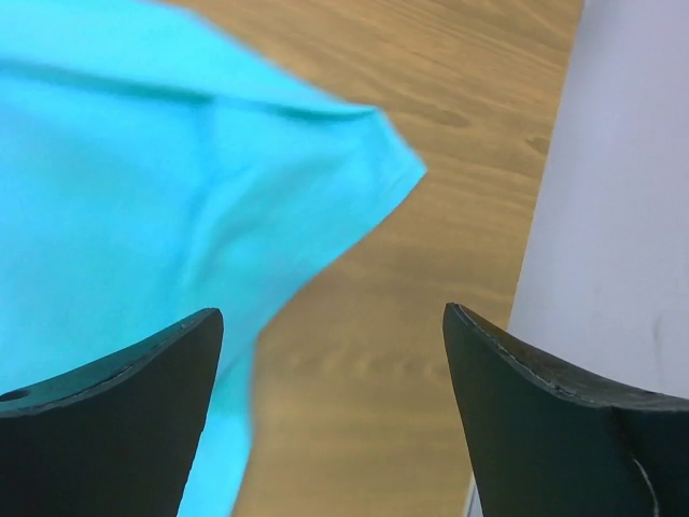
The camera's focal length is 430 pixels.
Q1. Tell me if pixel column 300, row 306 is nearer to the camera than 10 centimeters. Write 1 for yes and 0 for no.
A1. 0

Q2. Tell me if pixel column 526, row 493 is nearer to the camera than 20 centimeters. Write 1 for yes and 0 for no.
A2. 1

Q3. Tell me if pixel column 365, row 439 is nearer to the camera than 20 centimeters. Write 1 for yes and 0 for no.
A3. 0

